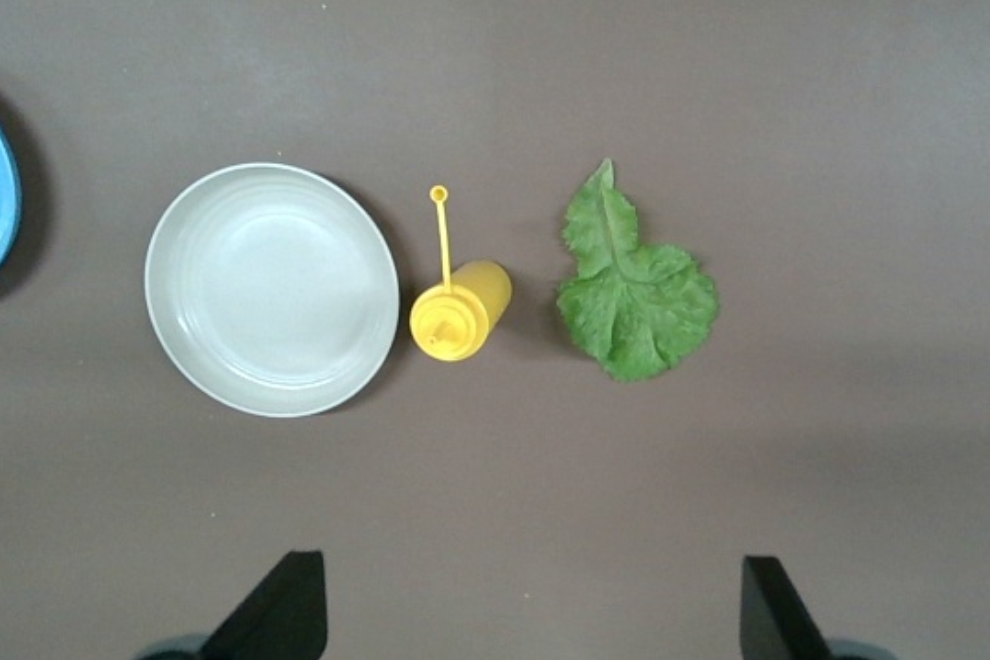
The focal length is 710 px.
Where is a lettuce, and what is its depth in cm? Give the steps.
Pixel: (638, 309)
Opposite edges: (566, 220), (682, 357)
Span in pixels = √((682 − 566)² + (357 − 220)²) = 180 px
Real span ≈ 14.2 cm
Depth = focal length × real span / span in pixels = 710 × 14.2 / 180 = 56.0 cm
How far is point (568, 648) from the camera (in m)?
0.63
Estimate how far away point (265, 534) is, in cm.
61.2
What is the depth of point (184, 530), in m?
0.61
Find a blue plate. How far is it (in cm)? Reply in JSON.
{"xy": [8, 201], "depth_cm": 53.9}
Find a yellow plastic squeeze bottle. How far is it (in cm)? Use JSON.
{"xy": [458, 311], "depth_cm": 41.6}
